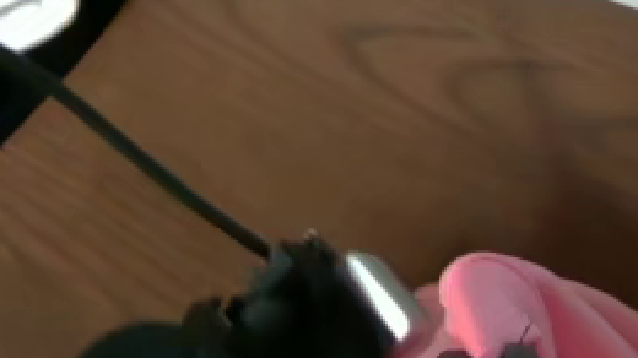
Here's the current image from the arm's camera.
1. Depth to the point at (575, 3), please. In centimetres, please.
57.5
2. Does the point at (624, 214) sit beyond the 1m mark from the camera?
Nope
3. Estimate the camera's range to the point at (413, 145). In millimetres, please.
568
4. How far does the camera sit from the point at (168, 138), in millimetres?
622
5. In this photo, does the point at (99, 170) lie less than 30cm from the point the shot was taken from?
Nope
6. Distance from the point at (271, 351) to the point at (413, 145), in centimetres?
27.5
